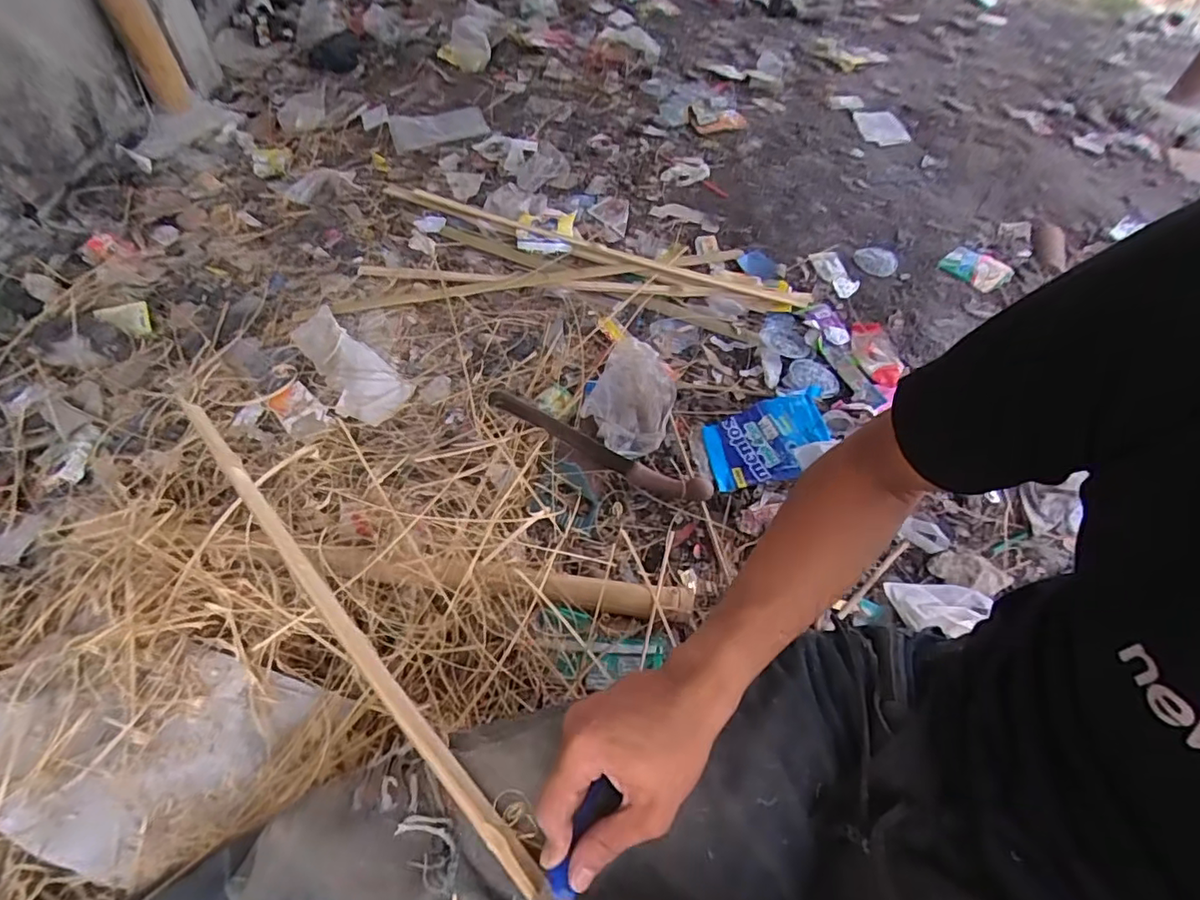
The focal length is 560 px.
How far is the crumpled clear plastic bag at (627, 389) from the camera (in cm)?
95.2
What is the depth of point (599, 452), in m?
0.88
